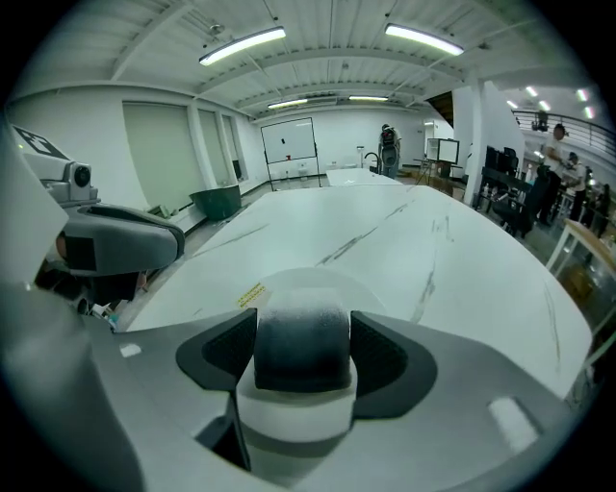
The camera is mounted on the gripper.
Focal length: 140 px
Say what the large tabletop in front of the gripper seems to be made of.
marble or a marble-look material
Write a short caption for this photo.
Robot gripper's fisheye view of a workspace
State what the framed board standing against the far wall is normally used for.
It is normally used for writing or drawing with markers.
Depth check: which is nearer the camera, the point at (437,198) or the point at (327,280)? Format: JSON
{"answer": "point at (327,280)"}
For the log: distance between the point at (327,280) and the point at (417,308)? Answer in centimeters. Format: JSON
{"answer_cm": 10.8}
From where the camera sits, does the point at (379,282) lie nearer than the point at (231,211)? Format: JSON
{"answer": true}
